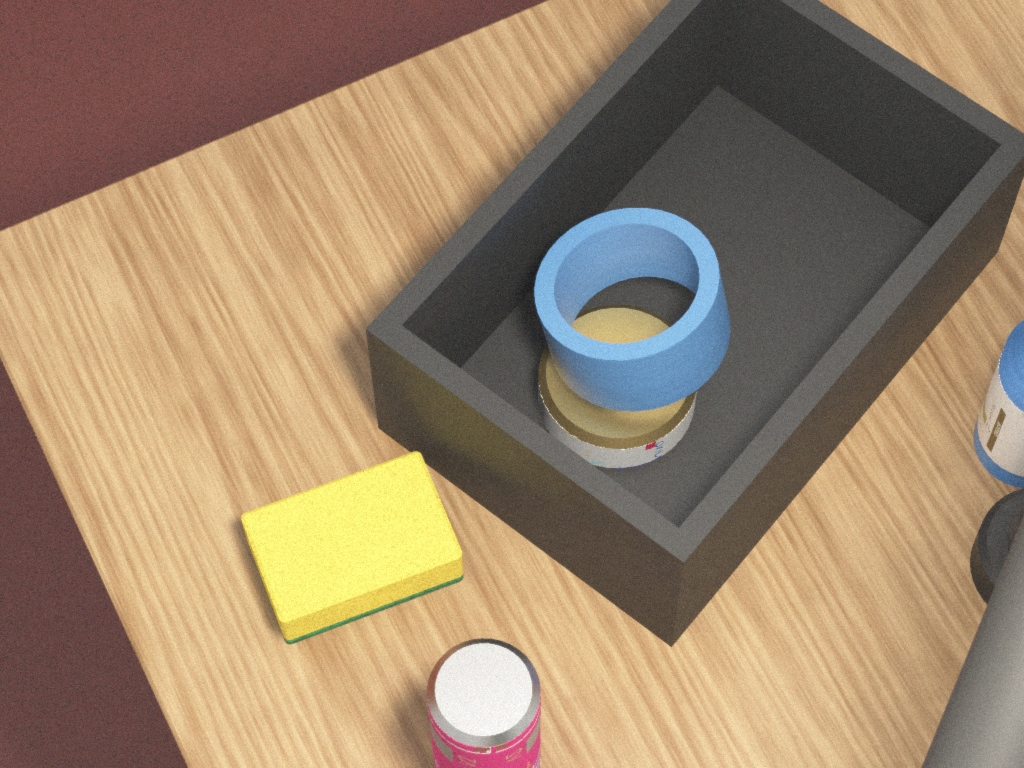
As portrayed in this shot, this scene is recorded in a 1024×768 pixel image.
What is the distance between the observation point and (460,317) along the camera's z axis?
4.479 feet

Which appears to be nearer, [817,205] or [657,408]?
[657,408]

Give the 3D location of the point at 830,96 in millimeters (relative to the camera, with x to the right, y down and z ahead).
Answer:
(174, -157, 1419)

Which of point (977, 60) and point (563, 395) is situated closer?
point (563, 395)

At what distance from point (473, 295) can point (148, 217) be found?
0.708ft

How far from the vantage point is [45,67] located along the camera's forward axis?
7.585 feet

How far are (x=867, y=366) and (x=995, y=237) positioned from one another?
137 mm

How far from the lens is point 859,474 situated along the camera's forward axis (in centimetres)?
139.2

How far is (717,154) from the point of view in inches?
58.03

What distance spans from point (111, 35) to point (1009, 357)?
1.225 m

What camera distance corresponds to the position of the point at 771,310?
143.1cm

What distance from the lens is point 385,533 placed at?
133.9cm

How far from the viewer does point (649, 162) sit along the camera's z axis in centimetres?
147.2

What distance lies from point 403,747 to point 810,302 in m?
0.336

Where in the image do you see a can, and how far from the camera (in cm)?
(484, 707), 119.7 cm

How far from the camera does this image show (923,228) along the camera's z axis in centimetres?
145.2

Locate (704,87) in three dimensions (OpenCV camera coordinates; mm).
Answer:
(110, -169, 1477)

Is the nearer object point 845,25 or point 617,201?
point 845,25
